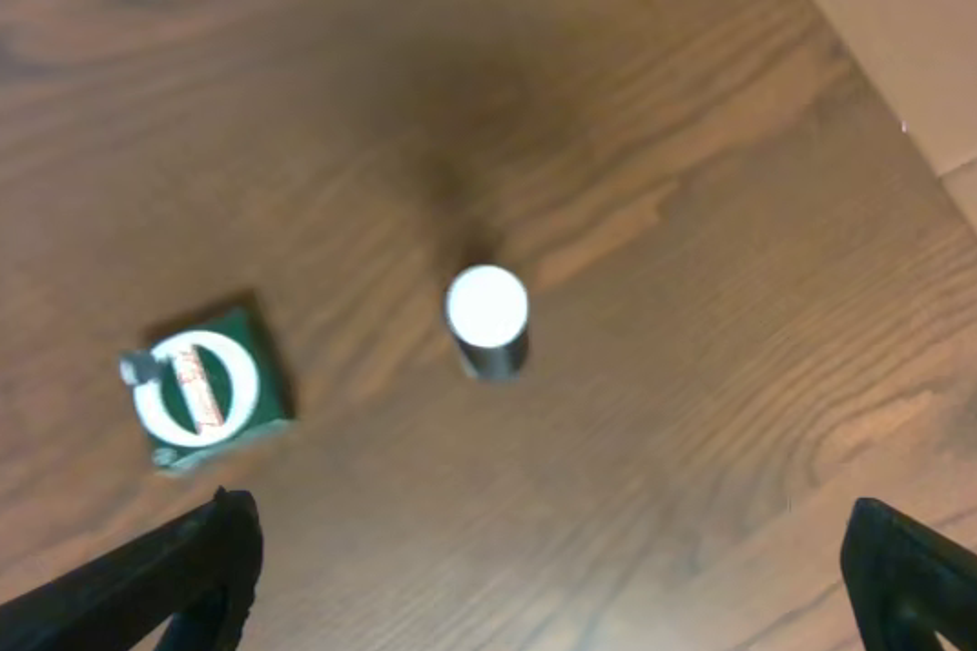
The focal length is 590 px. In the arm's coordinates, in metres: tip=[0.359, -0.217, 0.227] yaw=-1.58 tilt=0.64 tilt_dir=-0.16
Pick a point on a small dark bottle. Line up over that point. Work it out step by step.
Small dark bottle: at (487, 320)
Spot straight below the gripper: (505, 475)
Gap right in the image ~ -0.012 m
Gap up in the image ~ 0.064 m
Image right, in the arm's axes = (cos(yaw), sin(yaw)) = (cos(-1.58), sin(-1.58)) = (-0.009, -1.000)
Image up, in the arm's axes = (-sin(yaw), cos(yaw)) = (1.000, -0.009)
Move = gap right * image right + gap up * image up = -0.012 * (-0.009, -1.000) + 0.064 * (1.000, -0.009) = (0.064, 0.011) m
Target = tip + move = (0.359, -0.217) + (0.064, 0.011) = (0.423, -0.206) m
Distance to move = sqrt(0.064**2 + 0.011**2) = 0.065 m
Lined up before the move (within 0.02 m)? 0.065 >= 0.02, so no
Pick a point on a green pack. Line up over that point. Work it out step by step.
Green pack: at (203, 387)
Spot straight below the gripper: (505, 475)
Gap right in the image ~ -0.150 m
Gap up in the image ~ 0.043 m
Image right, in the arm's axes = (cos(yaw), sin(yaw)) = (cos(-1.58), sin(-1.58)) = (-0.009, -1.000)
Image up, in the arm's axes = (-sin(yaw), cos(yaw)) = (1.000, -0.009)
Move = gap right * image right + gap up * image up = -0.150 * (-0.009, -1.000) + 0.043 * (1.000, -0.009) = (0.044, 0.150) m
Target = tip + move = (0.359, -0.217) + (0.044, 0.150) = (0.403, -0.067) m
Distance to move = sqrt(0.044**2 + 0.150**2) = 0.156 m
Lined up before the move (within 0.02 m)? 0.156 >= 0.02, so no
